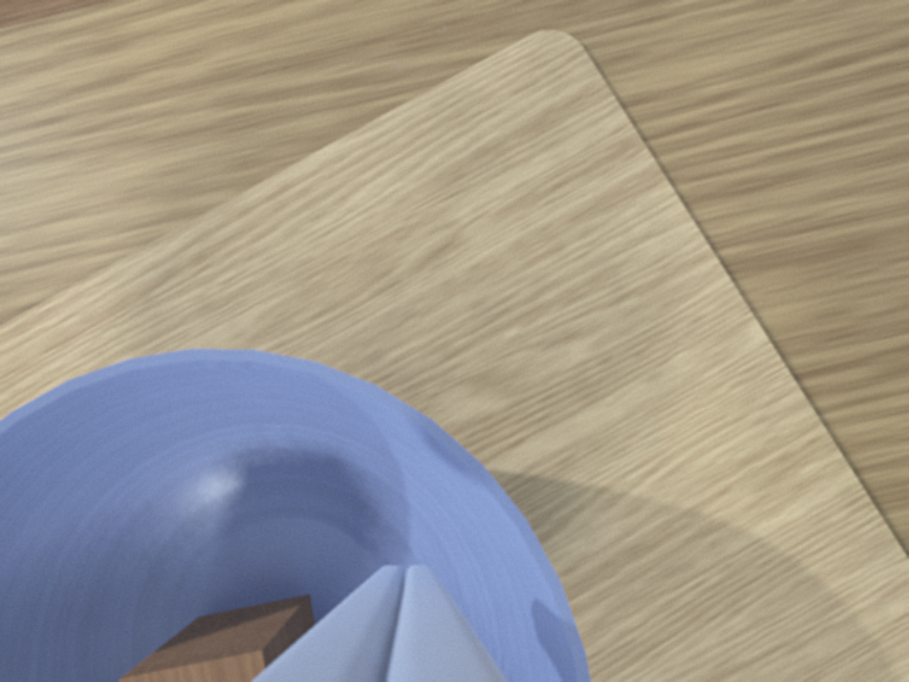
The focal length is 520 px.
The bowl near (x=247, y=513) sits 8.9 cm from the gripper's fingertips.
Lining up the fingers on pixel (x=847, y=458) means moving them 15.7 cm to the right and 1.8 cm up.
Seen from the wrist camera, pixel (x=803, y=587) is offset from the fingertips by 13.7 cm to the right.
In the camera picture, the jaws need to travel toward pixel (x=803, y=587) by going down.
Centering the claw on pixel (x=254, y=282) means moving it 6.6 cm to the left and 8.4 cm up.
